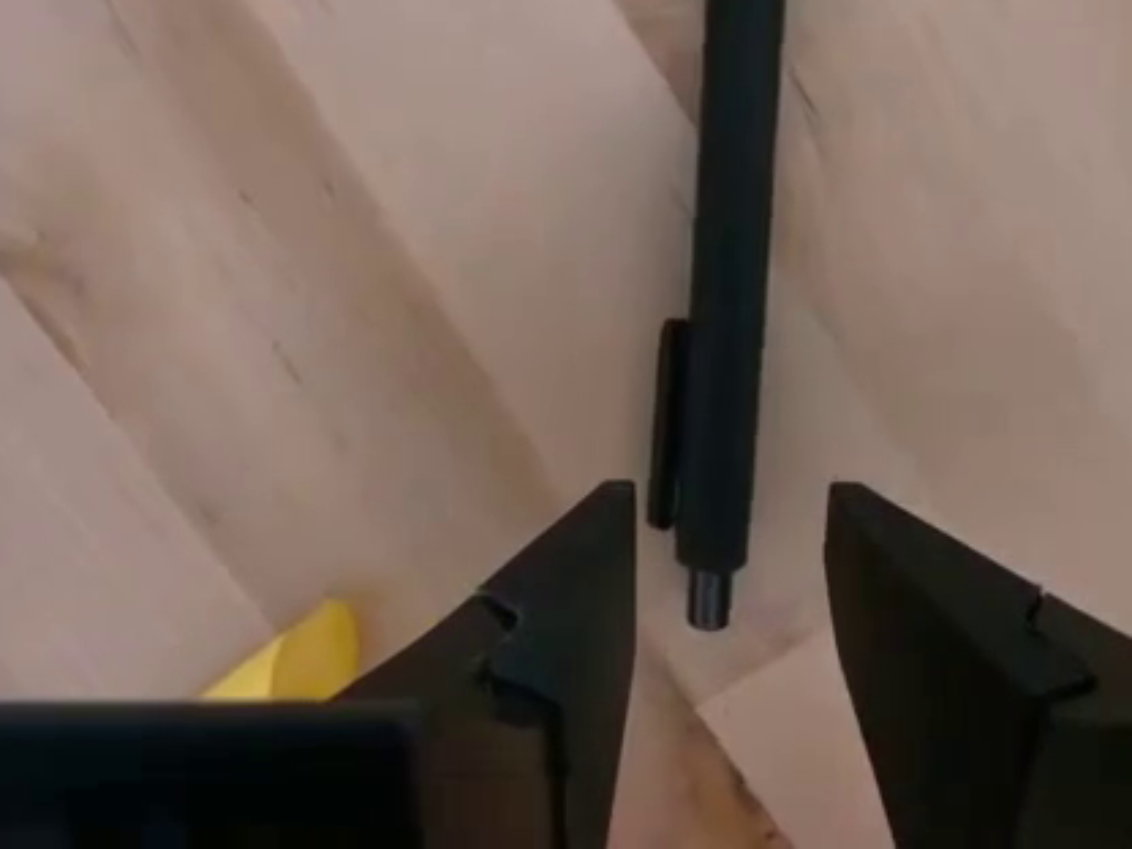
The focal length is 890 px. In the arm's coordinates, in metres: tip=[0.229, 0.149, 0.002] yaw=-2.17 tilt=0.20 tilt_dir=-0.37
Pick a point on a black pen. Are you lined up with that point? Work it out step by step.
Black pen: at (727, 194)
Where the gripper would land: (742, 489)
Error right in the image: about -0.003 m
Error up in the image: about 0.039 m
Image right, in the arm's axes = (cos(yaw), sin(yaw)) = (cos(-2.17), sin(-2.17)) = (-0.564, -0.826)
Image up, in the arm's axes = (-sin(yaw), cos(yaw)) = (0.826, -0.564)
Move = error right * image right + error up * image up = -0.003 * (-0.564, -0.826) + 0.039 * (0.826, -0.564) = (0.034, -0.020) m
Target = tip + move = (0.229, 0.149) + (0.034, -0.020) = (0.263, 0.129) m
Length of the move = sqrt(0.034^2 + (-0.020)^2) = 0.039 m
Lined up (within 0.02 m)? 0.039 >= 0.02, so no
